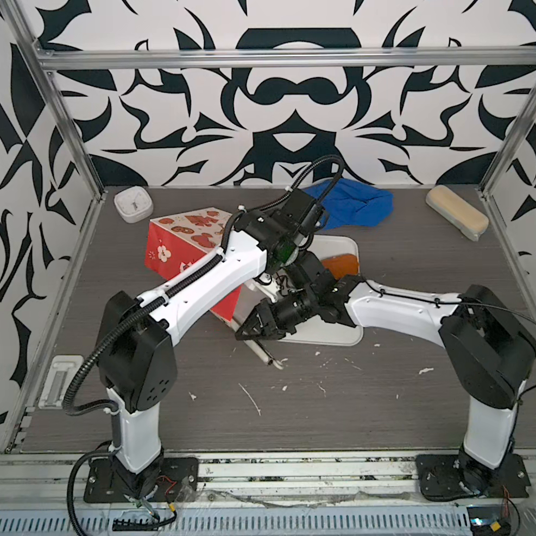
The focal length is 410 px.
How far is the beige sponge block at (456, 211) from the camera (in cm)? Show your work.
Endpoints: (427, 190), (485, 232)
Real span ≈ 18.8 cm
Span in pixels = sqrt((485 - 427)^2 + (232 - 190)^2) = 72 px
Distance = focal length * real span / span in pixels = 410 * 18.8 / 72 = 107.1 cm
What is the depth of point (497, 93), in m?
1.039
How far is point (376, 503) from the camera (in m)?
0.732
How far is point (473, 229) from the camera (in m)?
1.104
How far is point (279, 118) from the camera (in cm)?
109.8
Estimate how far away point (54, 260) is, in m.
1.057
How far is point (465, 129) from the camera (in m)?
1.128
